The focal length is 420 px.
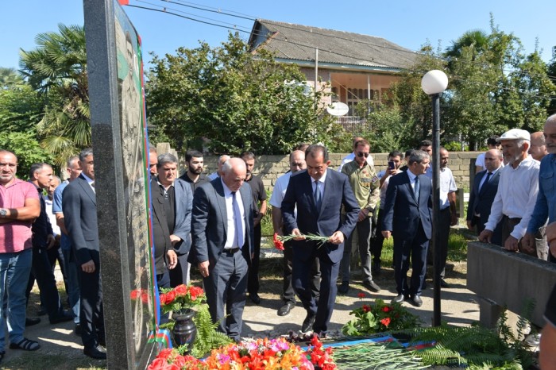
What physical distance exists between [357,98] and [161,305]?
24.2 meters

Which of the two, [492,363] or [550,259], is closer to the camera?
[492,363]

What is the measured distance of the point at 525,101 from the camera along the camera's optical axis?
68.9 ft

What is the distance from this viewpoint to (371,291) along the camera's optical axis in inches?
246

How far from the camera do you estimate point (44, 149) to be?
40.3 feet

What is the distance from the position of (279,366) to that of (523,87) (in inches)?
936

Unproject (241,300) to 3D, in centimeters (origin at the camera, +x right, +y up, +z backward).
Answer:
(-38, -119, -431)

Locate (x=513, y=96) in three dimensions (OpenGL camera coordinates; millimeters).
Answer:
(11471, 4314, -20438)

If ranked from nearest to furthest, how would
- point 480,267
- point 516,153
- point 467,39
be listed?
point 480,267 < point 516,153 < point 467,39

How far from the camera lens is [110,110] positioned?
1.54 meters

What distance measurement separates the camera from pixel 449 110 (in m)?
19.3

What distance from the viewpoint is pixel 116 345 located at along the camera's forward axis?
5.28 ft

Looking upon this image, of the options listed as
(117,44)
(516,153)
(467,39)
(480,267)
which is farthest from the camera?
(467,39)

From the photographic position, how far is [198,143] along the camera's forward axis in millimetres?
14531

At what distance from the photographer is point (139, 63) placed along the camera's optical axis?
7.67ft

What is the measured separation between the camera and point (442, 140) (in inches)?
783

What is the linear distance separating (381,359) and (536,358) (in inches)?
39.2

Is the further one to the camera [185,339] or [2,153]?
[2,153]

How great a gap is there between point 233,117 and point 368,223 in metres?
7.26

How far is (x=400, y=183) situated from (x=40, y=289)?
479 cm

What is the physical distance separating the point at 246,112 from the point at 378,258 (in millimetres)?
7054

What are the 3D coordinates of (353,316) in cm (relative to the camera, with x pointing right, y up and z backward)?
(95, -166, -530)

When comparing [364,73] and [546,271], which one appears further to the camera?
[364,73]
